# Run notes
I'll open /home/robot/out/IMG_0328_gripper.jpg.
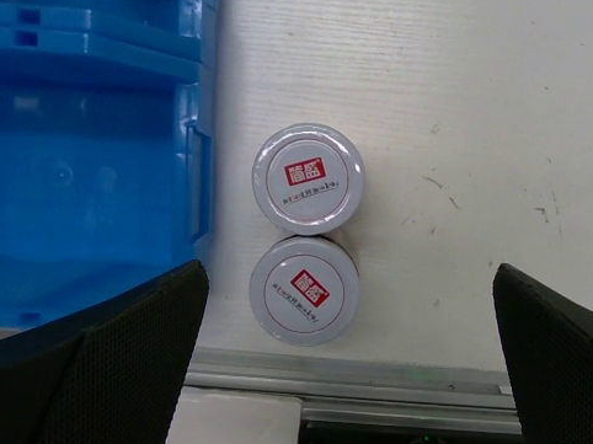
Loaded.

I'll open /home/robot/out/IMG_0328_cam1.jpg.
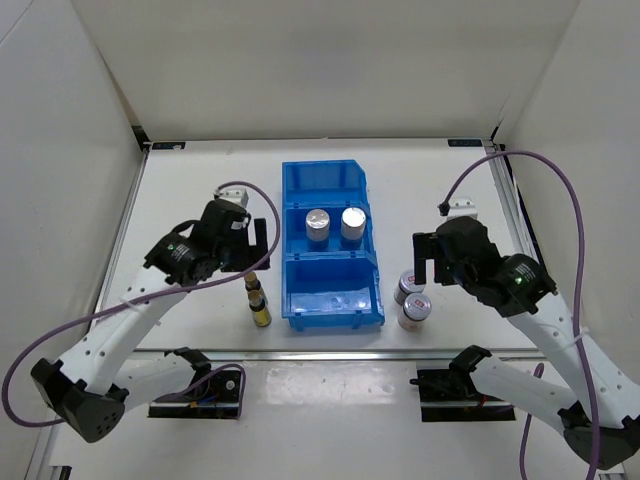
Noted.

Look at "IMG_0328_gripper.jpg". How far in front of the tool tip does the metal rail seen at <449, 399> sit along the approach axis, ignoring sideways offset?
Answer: 4.9 cm
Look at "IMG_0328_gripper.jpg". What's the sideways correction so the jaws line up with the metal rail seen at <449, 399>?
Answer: 7.0 cm right
